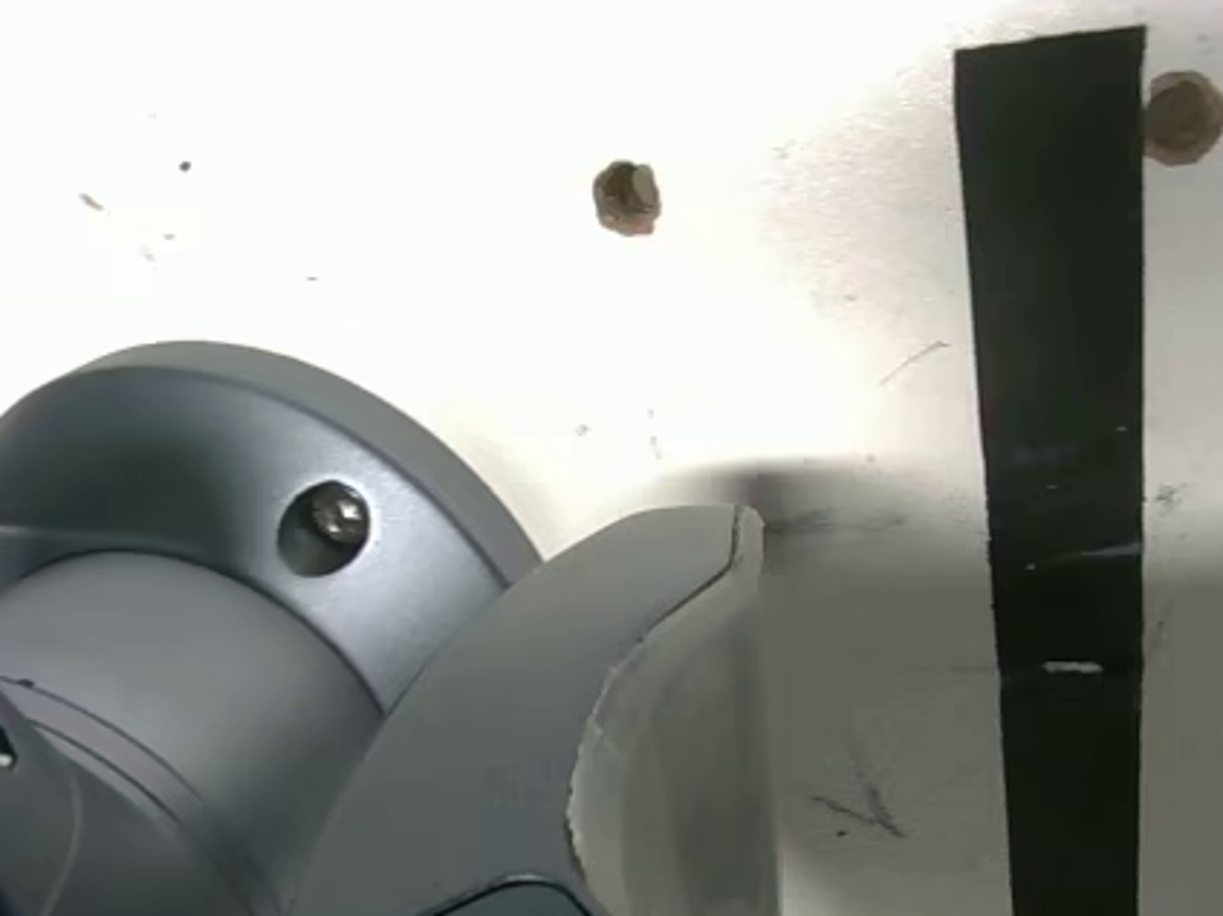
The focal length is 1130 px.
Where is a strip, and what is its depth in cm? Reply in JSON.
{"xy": [1062, 507], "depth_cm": 14.7}
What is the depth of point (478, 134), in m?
0.137
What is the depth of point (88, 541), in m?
0.156
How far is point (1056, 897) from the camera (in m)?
0.184
